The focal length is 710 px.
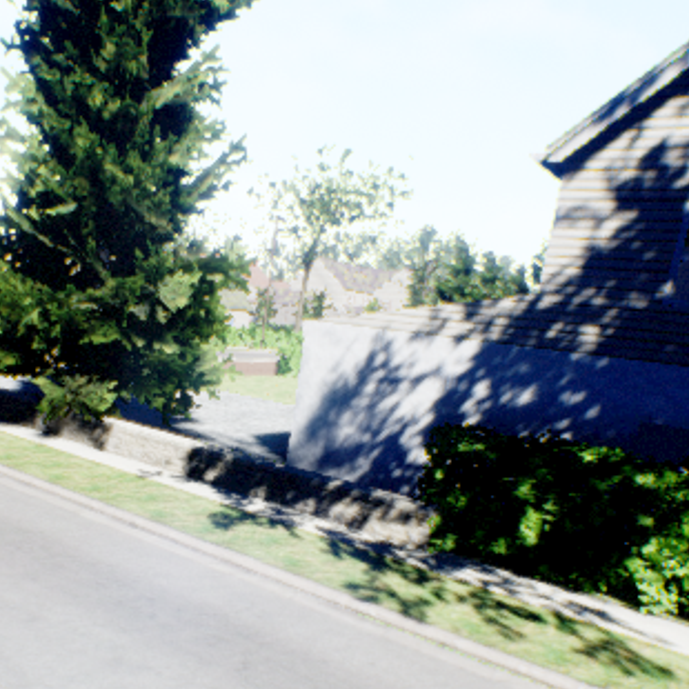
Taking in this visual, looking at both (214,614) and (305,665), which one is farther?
(214,614)

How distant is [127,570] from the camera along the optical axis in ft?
29.1

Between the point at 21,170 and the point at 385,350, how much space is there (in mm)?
8788

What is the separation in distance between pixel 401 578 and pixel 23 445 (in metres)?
9.16

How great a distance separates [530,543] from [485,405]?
4.35m

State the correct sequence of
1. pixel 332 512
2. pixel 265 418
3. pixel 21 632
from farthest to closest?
pixel 265 418
pixel 332 512
pixel 21 632

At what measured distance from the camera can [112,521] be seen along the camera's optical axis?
10.8 m

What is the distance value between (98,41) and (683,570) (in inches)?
571

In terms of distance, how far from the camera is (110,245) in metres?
16.9

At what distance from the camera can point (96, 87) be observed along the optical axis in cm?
1484

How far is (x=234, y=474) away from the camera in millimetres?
13523

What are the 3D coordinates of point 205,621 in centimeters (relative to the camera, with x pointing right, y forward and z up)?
(-160, 773, -322)

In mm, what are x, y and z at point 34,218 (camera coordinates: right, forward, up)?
(-7185, 16200, 2861)

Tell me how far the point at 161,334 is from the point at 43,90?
20.1 feet

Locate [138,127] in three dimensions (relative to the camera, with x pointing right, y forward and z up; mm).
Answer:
(-4313, 15128, 4363)

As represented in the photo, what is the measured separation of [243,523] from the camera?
11.5 m

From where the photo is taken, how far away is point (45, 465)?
13204 mm

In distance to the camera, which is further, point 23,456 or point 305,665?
point 23,456

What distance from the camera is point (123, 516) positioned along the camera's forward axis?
10.9 meters

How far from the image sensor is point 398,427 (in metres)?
15.8

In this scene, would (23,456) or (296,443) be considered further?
(296,443)

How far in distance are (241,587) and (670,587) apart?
19.5 feet

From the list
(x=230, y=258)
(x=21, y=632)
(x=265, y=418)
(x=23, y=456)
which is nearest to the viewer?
(x=21, y=632)
